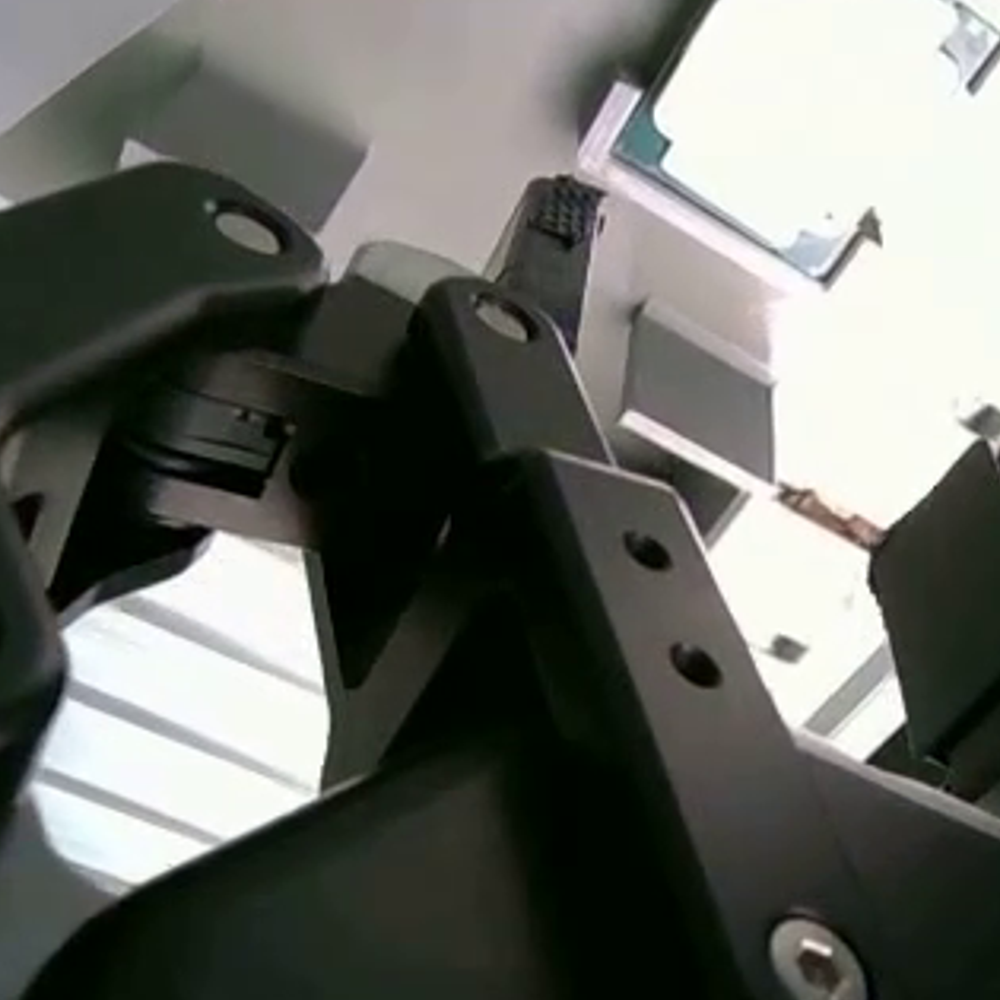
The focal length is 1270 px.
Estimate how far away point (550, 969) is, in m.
0.071
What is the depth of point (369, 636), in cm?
11.1
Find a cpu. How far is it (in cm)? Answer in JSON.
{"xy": [820, 80], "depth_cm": 21.5}
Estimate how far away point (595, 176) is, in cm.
23.9
